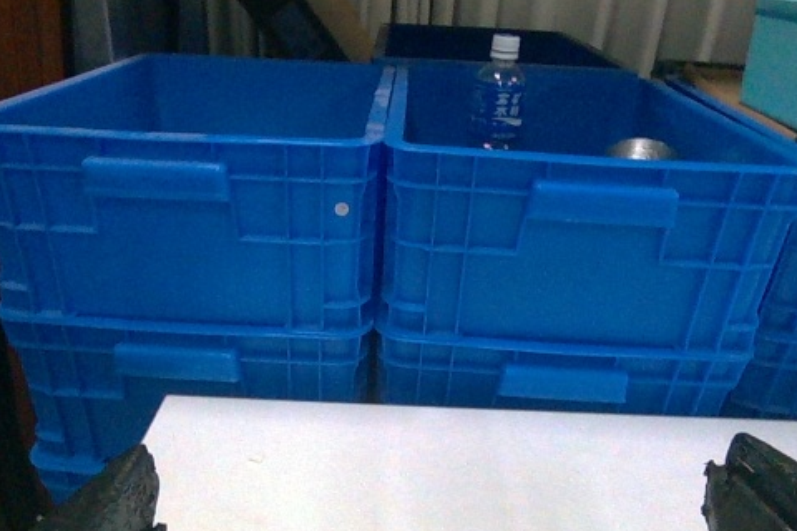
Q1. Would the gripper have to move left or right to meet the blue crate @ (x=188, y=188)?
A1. Left.

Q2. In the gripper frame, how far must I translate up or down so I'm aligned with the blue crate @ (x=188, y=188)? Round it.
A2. Down: 0.09m.

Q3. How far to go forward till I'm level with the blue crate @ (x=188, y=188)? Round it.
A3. 0.38m.

